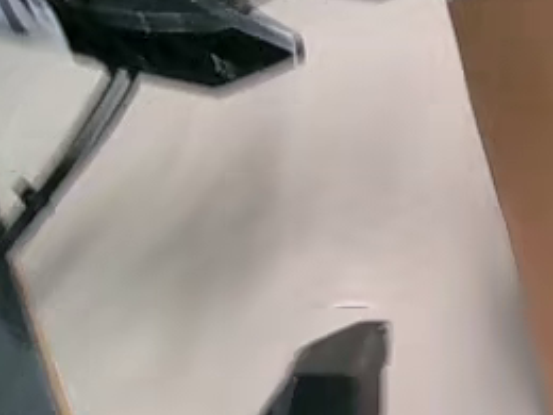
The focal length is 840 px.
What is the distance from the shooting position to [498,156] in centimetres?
17.1

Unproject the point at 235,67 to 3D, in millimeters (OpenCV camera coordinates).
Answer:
(-11, -39, 241)

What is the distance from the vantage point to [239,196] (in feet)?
1.277

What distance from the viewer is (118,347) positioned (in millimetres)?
343

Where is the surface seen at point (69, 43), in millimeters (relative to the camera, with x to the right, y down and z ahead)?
(-64, -51, 286)

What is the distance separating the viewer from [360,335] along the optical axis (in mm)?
86

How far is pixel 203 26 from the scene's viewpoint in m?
0.237

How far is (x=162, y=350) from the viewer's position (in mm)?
330

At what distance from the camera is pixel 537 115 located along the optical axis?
163mm

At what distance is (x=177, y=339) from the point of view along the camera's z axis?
0.331 m

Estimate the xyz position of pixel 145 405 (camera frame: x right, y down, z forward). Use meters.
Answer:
(-0.046, 0.072, 0.310)

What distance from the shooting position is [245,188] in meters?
0.393

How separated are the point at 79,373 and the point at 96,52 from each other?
0.129 m
